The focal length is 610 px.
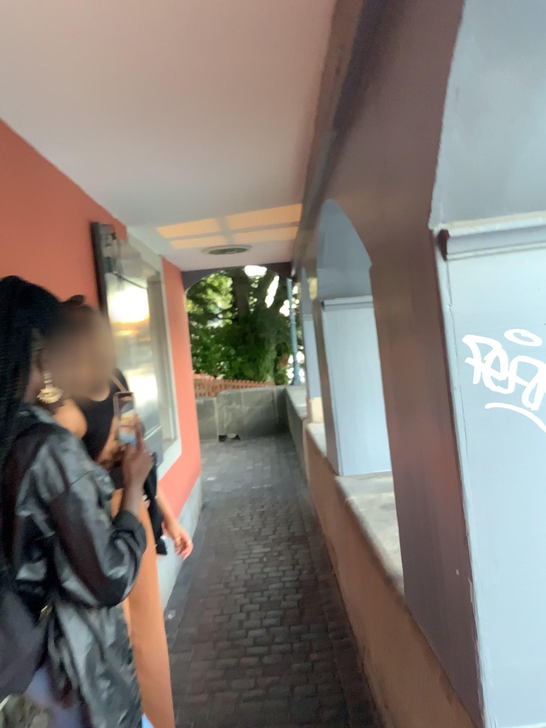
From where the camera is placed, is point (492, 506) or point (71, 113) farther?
point (71, 113)

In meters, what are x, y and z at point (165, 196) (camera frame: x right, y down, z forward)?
(-0.49, -0.74, 2.82)

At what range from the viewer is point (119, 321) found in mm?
4152

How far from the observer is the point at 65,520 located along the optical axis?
1.09 metres

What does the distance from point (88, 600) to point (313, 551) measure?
3.13m

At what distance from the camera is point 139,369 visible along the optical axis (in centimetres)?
434

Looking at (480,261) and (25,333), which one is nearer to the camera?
(480,261)

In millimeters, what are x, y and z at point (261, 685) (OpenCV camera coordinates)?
(-43, 1402, 2602)

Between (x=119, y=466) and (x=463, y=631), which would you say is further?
(x=119, y=466)

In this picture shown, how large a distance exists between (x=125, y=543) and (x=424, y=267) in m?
0.79

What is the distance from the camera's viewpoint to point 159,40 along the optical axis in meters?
1.44

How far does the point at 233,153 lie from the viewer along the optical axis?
2295 millimetres

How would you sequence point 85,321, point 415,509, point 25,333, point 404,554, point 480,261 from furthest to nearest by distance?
point 85,321 > point 404,554 > point 415,509 > point 25,333 > point 480,261

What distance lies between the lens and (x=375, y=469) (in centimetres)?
307

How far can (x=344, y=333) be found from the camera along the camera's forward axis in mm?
3252

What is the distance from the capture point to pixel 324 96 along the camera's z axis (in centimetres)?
175

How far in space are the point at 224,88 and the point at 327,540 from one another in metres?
2.65

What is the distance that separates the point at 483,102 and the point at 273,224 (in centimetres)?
282

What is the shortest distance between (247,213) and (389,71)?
230cm

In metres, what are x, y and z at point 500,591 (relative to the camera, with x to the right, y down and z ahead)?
(0.41, 0.42, 1.09)

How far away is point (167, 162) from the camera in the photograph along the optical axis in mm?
2318

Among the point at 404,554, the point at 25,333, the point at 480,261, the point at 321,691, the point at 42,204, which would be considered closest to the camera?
the point at 480,261

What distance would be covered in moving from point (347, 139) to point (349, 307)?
66.5 inches
